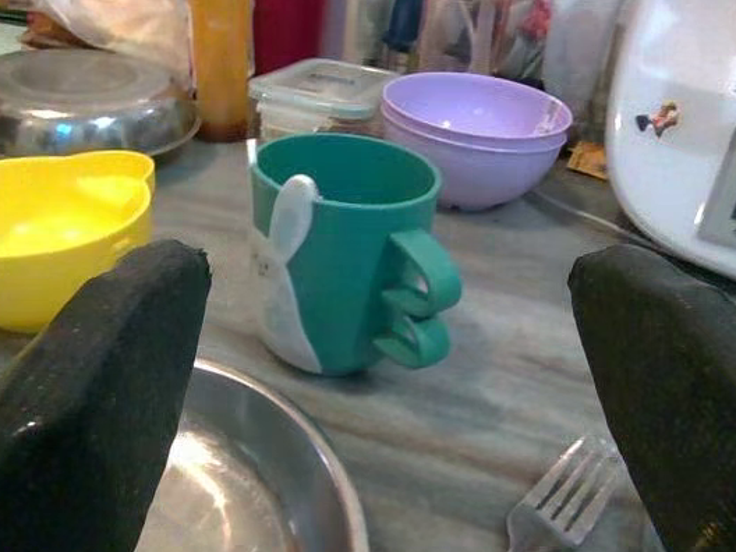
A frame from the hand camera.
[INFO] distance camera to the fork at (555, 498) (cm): 22
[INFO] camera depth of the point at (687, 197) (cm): 37
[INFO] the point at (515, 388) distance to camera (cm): 27
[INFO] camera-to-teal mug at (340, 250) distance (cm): 21
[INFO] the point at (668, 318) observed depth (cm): 7
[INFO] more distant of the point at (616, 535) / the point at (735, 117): point at (735, 117)
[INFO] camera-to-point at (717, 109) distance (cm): 38
